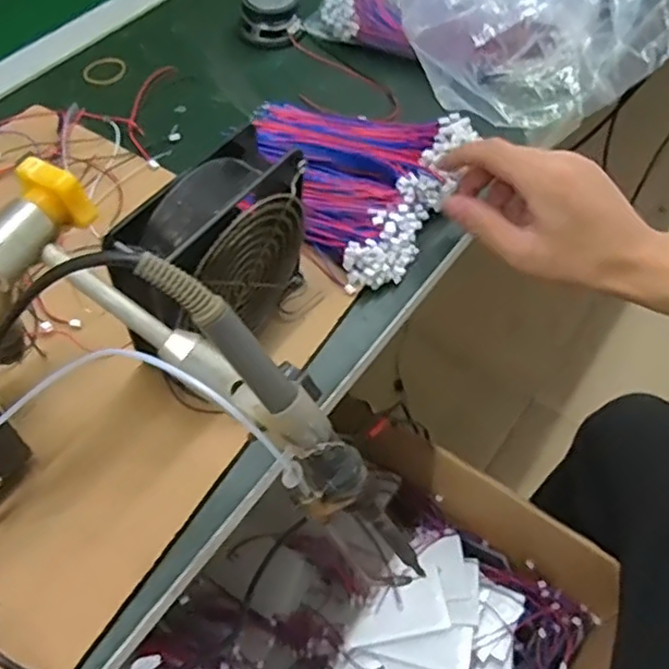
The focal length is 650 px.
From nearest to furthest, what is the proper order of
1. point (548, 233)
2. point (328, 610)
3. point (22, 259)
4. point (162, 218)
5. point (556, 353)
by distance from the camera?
point (22, 259)
point (162, 218)
point (548, 233)
point (328, 610)
point (556, 353)

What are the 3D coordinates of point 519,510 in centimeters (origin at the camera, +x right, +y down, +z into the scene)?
(17.3, 16.5, 63.2)

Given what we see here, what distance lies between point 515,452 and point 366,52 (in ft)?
2.976

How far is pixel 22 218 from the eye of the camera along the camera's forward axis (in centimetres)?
26.3

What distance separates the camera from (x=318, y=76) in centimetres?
58.9

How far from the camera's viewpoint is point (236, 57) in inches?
23.47

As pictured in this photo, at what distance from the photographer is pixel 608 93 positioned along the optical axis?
592 millimetres

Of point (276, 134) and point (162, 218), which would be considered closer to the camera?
point (162, 218)

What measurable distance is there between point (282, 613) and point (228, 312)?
0.487 meters

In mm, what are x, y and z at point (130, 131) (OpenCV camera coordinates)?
(-168, -167, 524)

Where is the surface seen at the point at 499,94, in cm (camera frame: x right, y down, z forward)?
(12.8, -18.7, 51.0)

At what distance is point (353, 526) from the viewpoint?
0.682 meters

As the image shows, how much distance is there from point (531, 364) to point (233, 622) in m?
0.844

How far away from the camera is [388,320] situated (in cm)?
45.1

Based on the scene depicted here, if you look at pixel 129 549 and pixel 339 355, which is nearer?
pixel 129 549

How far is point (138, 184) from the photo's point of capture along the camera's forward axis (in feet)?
1.623

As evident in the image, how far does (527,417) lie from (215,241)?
1082 millimetres

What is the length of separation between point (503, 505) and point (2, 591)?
453mm

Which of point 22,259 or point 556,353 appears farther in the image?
point 556,353

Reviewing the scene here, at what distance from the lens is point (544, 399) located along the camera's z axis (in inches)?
50.60

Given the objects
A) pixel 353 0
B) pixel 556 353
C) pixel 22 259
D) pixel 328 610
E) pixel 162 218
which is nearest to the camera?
pixel 22 259

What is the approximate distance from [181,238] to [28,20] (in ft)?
3.269

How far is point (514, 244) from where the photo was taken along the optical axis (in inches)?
16.50
